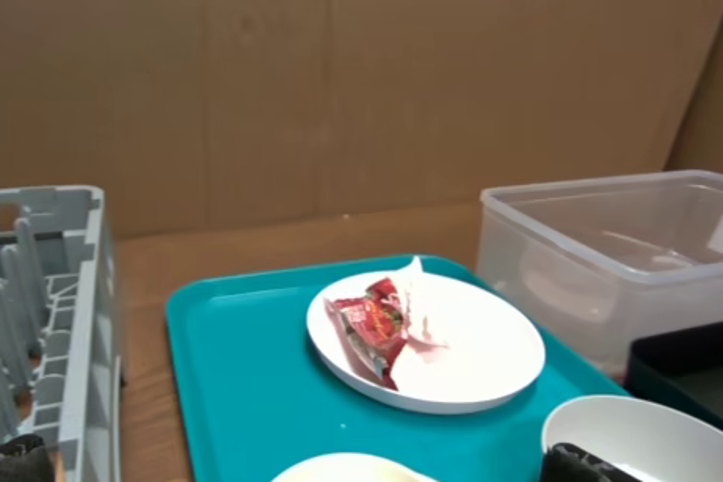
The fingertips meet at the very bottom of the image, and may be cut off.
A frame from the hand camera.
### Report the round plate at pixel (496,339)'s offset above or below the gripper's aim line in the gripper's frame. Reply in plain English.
Move 15.3 centimetres down.

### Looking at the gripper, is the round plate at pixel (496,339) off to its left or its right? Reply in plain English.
Right, as far as I can tell.

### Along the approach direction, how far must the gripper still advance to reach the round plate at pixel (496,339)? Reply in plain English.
Something like 28.5 centimetres.

